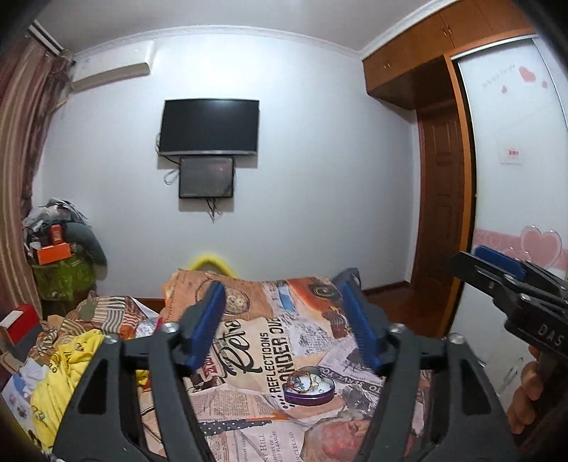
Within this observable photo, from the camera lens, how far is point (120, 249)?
1.344 metres

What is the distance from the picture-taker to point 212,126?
4.492 feet

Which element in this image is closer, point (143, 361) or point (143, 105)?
point (143, 361)

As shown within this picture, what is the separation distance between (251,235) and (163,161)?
88.1 centimetres

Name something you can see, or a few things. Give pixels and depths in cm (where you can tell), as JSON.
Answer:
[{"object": "red box", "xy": [21, 320]}, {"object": "newspaper-print bed cover", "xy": [248, 355], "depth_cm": 48.0}, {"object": "TV", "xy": [209, 126], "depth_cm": 136.5}, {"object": "wardrobe", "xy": [514, 177]}, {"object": "purple heart-shaped tin", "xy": [309, 399], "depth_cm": 31.9}]

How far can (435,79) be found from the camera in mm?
1117

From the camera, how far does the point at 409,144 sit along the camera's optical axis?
1976mm

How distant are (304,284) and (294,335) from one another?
0.460m

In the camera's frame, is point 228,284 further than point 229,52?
No

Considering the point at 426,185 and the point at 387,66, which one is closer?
the point at 387,66

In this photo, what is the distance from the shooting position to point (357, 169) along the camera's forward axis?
1823 millimetres

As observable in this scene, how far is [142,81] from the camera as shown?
118.1 cm

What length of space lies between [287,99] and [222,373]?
5.926 feet

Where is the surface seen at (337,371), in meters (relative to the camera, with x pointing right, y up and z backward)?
(0.123, -0.331, -0.419)

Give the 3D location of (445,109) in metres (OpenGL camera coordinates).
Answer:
(1.585, 1.176, -1.470)

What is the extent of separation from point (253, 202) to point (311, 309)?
3.230 ft

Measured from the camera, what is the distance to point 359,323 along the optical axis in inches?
3.50

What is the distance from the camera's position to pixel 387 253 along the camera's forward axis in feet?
6.800
